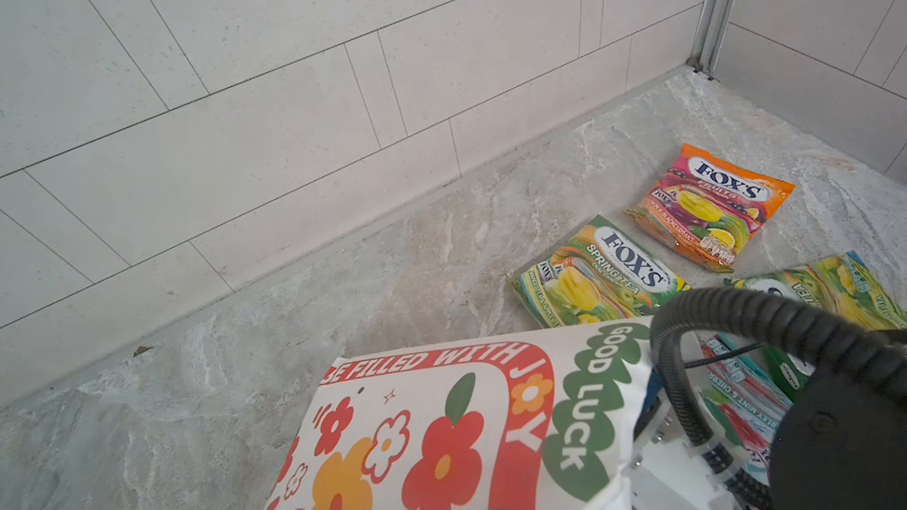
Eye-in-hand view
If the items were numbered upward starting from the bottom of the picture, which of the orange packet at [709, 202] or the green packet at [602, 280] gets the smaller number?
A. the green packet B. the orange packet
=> A
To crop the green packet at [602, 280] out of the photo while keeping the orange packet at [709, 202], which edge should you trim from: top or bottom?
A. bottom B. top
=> A
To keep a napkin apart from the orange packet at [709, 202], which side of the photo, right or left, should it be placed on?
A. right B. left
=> B
